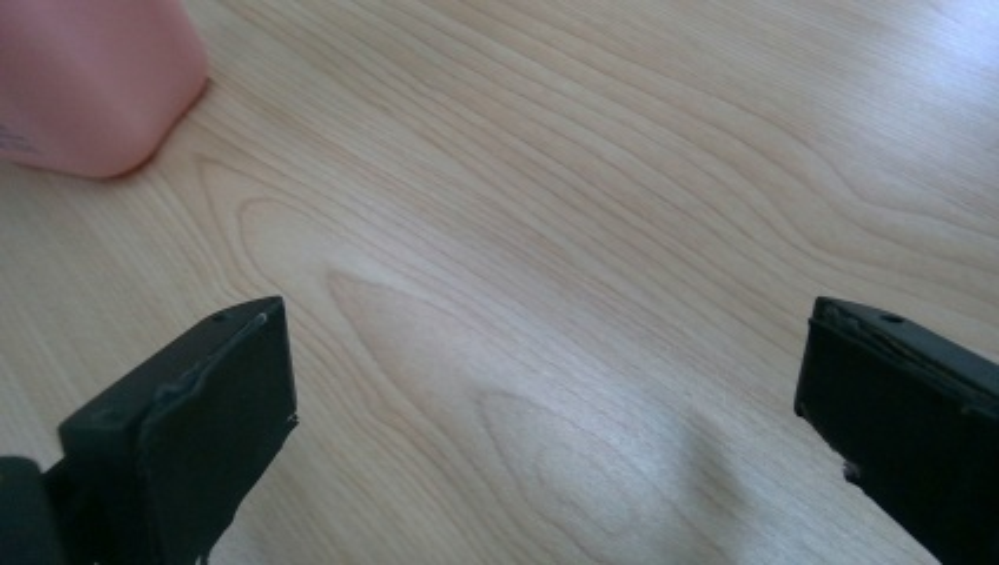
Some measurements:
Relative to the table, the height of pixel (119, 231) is 0.0 cm.
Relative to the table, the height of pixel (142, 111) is 1.6 cm.
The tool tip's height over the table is 2.4 cm.
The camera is 12.5 cm above the table.
